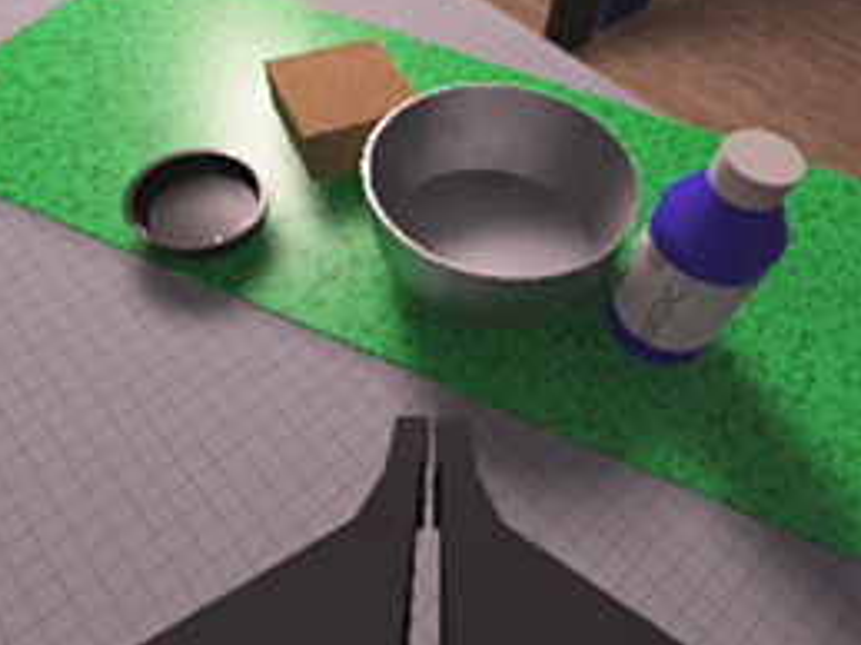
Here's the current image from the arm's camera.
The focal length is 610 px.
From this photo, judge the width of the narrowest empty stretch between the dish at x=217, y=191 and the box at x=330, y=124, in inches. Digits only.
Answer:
1.0
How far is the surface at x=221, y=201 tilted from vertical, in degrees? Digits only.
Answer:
90
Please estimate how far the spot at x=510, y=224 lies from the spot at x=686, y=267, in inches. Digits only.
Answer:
4.7
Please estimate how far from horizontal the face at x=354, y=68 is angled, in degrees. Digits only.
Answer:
0
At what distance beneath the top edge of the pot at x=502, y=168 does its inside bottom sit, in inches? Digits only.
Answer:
2.0
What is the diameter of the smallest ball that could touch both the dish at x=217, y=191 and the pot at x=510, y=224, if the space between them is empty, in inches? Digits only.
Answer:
2.2
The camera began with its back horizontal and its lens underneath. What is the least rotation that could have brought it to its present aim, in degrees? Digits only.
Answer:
34
